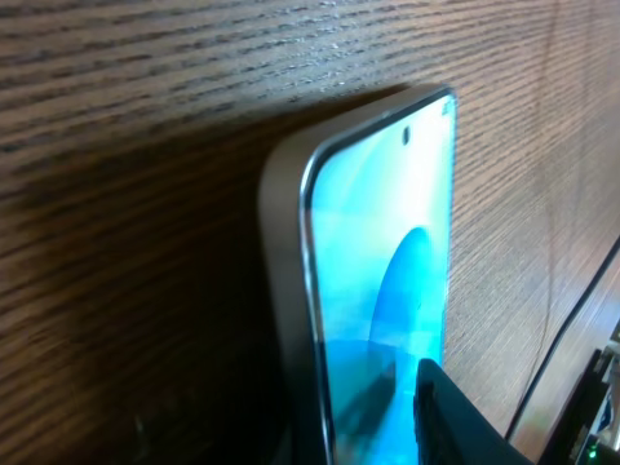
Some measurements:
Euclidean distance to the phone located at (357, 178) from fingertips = 5.0 cm
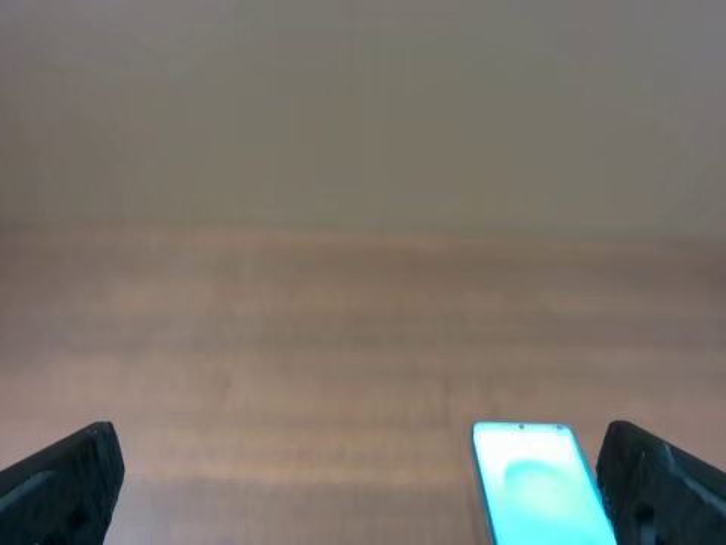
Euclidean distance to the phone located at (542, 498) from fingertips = 23.7 cm
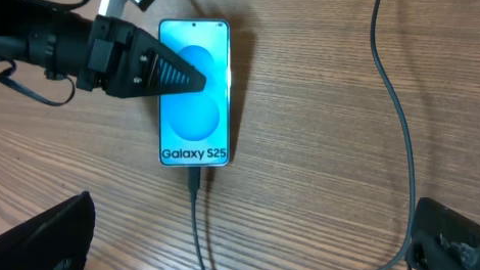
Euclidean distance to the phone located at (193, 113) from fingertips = 23.4 cm
